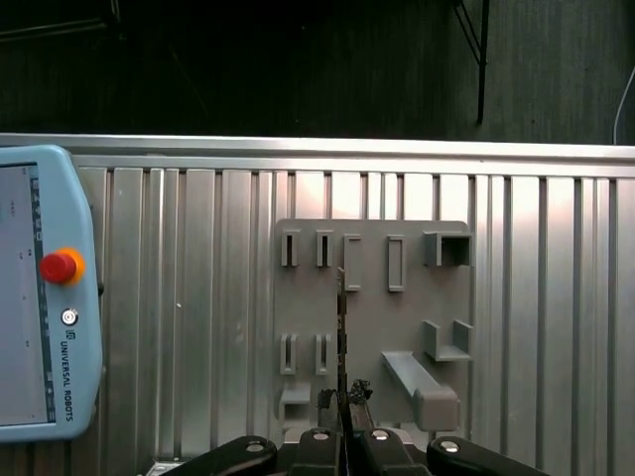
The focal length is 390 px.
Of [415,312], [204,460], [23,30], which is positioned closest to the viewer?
[204,460]

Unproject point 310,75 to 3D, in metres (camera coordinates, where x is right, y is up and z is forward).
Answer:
(-0.020, 0.537, 1.256)

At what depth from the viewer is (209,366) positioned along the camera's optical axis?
425mm

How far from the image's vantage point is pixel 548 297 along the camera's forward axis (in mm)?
430

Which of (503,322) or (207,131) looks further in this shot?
(207,131)

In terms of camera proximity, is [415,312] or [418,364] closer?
[418,364]

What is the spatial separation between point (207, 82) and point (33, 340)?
3.461ft

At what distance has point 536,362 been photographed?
42.9 centimetres

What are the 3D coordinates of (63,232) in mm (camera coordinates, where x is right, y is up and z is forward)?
(-249, 11, 384)

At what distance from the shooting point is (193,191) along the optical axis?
42.8cm

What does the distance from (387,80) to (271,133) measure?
0.410 meters

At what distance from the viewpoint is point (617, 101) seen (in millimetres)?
1282

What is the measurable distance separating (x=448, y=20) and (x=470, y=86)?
0.756ft

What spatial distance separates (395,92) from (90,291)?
112.6 cm

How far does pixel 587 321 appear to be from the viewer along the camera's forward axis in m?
0.430

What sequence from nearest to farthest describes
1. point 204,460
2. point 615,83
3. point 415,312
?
point 204,460
point 415,312
point 615,83

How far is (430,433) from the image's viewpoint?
0.428 metres

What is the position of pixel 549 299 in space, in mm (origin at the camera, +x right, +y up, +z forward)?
(257, -63, 430)

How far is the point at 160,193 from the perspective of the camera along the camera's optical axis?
1.403 feet

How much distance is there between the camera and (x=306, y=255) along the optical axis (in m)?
0.421

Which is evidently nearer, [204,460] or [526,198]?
[204,460]

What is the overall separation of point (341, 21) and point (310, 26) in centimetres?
10.4

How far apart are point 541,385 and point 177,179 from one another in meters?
0.459
